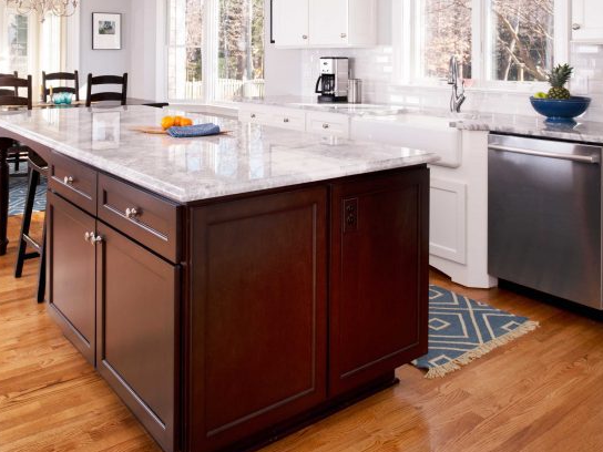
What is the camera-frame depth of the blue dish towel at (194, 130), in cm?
277.9
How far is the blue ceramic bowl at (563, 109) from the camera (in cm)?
335.7
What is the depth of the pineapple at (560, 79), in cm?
344.3
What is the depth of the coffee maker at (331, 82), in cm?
518.8
